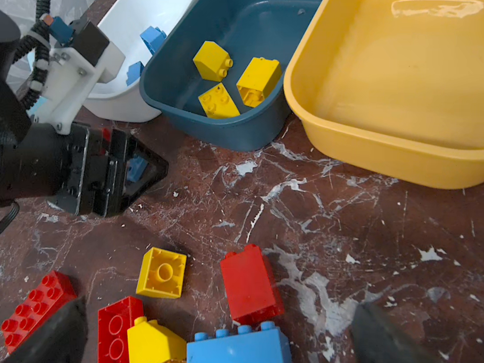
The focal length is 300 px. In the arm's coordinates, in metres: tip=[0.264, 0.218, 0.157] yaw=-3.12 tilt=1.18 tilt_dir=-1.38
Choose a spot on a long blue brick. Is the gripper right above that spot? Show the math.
Long blue brick: pixel (251, 352)
Going straight down, the gripper lands at: (291, 358)
Error right in the image: about -0.023 m
Error up in the image: about 0.003 m
Image right, in the arm's axes = (cos(yaw), sin(yaw)) = (cos(-3.12), sin(-3.12)) = (-1.000, -0.022)
Image up, in the arm's axes = (-sin(yaw), cos(yaw)) = (0.022, -1.000)
Move = error right * image right + error up * image up = -0.023 * (-1.000, -0.022) + 0.003 * (0.022, -1.000) = (0.023, -0.002) m
New position = tip + move = (0.264, 0.218) + (0.023, -0.002) = (0.287, 0.216) m
Distance to move = sqrt(0.023^2 + (-0.002)^2) = 0.023 m
Lined up (within 0.02 m)? 0.023 >= 0.02, so no
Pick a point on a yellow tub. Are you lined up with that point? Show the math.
Yellow tub: pixel (429, 73)
Going straight down, the gripper lands at: (291, 358)
Error right in the image: about 0.155 m
Error up in the image: about 0.196 m
Image right, in the arm's axes = (cos(yaw), sin(yaw)) = (cos(-3.12), sin(-3.12)) = (-1.000, -0.022)
Image up, in the arm's axes = (-sin(yaw), cos(yaw)) = (0.022, -1.000)
Move = error right * image right + error up * image up = 0.155 * (-1.000, -0.022) + 0.196 * (0.022, -1.000) = (-0.151, -0.199) m
New position = tip + move = (0.264, 0.218) + (-0.151, -0.199) = (0.113, 0.019) m
Distance to move = sqrt((-0.151)^2 + (-0.199)^2) = 0.250 m
Lined up (within 0.02 m)? 0.250 >= 0.02, so no
